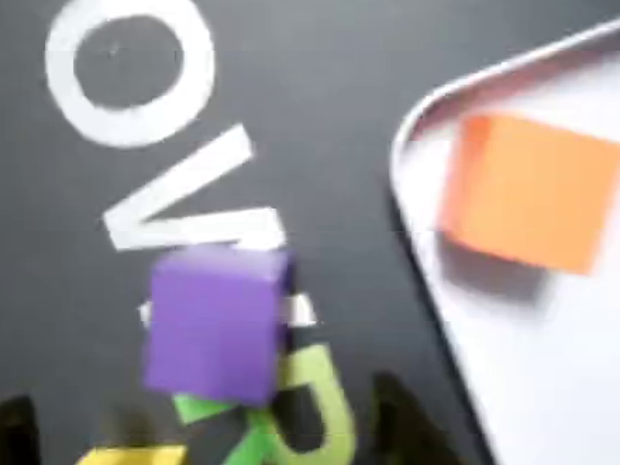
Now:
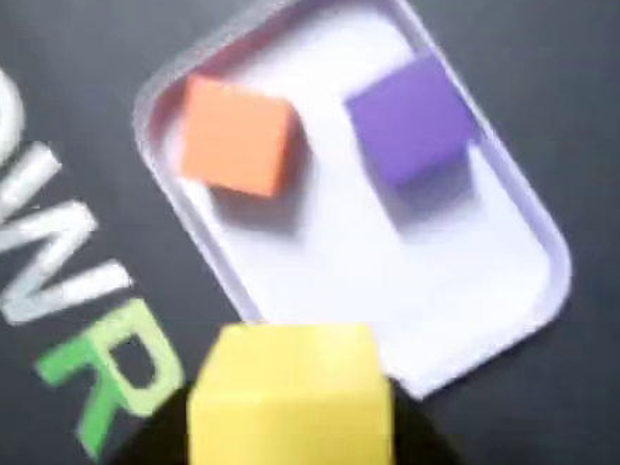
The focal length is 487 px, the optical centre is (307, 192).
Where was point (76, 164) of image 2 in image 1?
[273, 158]
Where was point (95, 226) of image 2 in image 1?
[284, 245]
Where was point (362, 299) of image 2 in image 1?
[602, 405]
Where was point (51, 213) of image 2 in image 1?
[229, 218]
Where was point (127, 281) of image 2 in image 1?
[311, 320]
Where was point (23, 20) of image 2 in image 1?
out of view
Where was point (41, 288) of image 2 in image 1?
hidden
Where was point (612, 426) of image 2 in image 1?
out of view
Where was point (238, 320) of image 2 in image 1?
[436, 395]
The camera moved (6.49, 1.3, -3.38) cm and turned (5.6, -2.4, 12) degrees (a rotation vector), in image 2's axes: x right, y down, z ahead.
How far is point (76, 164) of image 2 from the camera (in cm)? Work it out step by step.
Match in image 1: (273, 158)
Lens distortion: small
With the camera's turn undone = (273, 158) rotated by (-5.6, 2.4, -12) degrees = (292, 211)
Shift in x = 292 − 76 = 216 px
Pixels from centre = 292 − 307 = -15 px
Depth = (focal length × move right − pixels from centre × move ahead) ÷ shift = (487 × 6.49 − (-15) × (-3.38)) ÷ 216 = (3160.63 − 50.7) ÷ 216 = 3109.93 ÷ 216 = 14.4 cm
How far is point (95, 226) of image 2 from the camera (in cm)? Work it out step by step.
Match in image 1: (284, 245)
Lens distortion: small
With the camera's turn undone = (284, 245) rotated by (-5.6, 2.4, -12) degrees = (321, 295)
Shift in x = 321 − 95 = 226 px
Pixels from centre = 321 − 307 = 14 px
Depth = (focal length × move right − pixels from centre × move ahead) ÷ shift = (487 × 6.49 − 14 × (-3.38)) ÷ 226 = (3160.63 − (-47.32)) ÷ 226 = 3207.95 ÷ 226 = 14.2 cm
